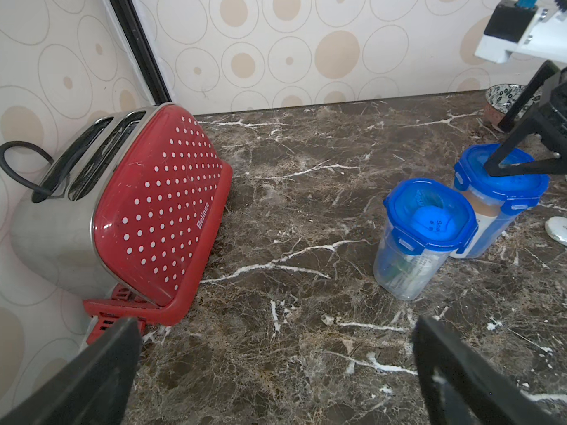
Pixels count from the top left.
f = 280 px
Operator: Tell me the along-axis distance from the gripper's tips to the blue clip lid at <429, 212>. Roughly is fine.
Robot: 18 cm
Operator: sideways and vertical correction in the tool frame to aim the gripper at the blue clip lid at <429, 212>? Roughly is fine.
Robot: Right by 16 cm, down by 7 cm
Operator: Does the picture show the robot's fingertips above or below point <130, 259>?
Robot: Below
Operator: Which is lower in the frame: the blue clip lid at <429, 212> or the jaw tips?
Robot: The jaw tips
